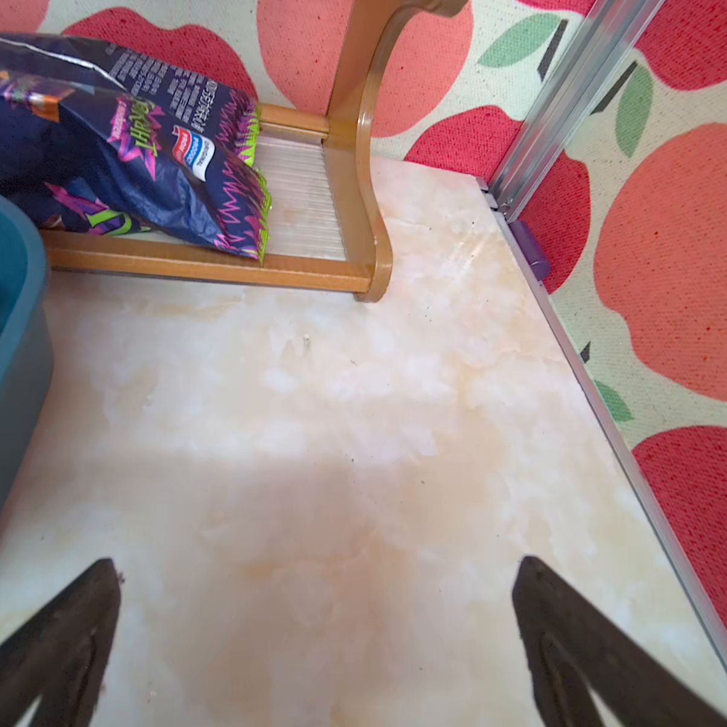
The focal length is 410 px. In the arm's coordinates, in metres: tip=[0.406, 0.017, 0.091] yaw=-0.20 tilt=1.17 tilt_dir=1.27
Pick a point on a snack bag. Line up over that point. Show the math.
Snack bag: at (80, 143)
Spot straight below the gripper: (266, 631)
Offset right in the picture ≈ -0.107 m
Offset up in the picture ≈ 0.159 m
Picture right, in the arm's axes = (cos(yaw), sin(yaw)) = (cos(-0.20), sin(-0.20)) = (0.980, -0.199)
Picture up, in the arm's axes = (-sin(yaw), cos(yaw)) = (0.199, 0.980)
Move = offset right × picture right + offset up × picture up = -0.107 × (0.980, -0.199) + 0.159 × (0.199, 0.980) = (-0.073, 0.177) m
New position = tip + move = (0.406, 0.017) + (-0.073, 0.177) = (0.333, 0.194) m
Length of the move = √((-0.073)² + 0.177²) = 0.191 m
Lined up to begin with (within 0.02 m)? 0.191 ≥ 0.02, so no
